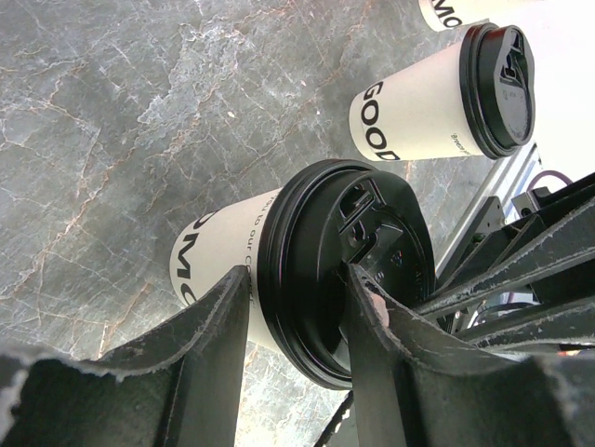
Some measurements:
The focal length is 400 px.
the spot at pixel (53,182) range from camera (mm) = 187
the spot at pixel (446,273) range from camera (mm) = 422
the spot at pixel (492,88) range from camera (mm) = 241
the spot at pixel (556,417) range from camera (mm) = 31
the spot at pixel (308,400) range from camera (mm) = 287
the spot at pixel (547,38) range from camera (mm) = 548
